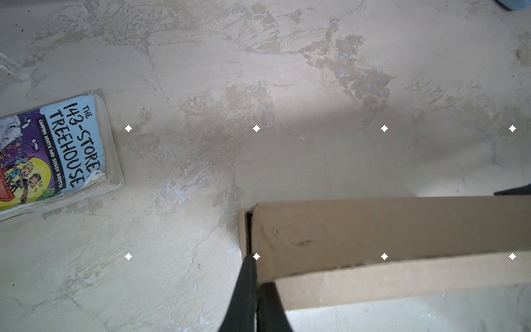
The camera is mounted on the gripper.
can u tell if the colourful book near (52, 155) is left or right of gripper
Left
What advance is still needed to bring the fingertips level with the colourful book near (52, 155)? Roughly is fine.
Around 151 mm
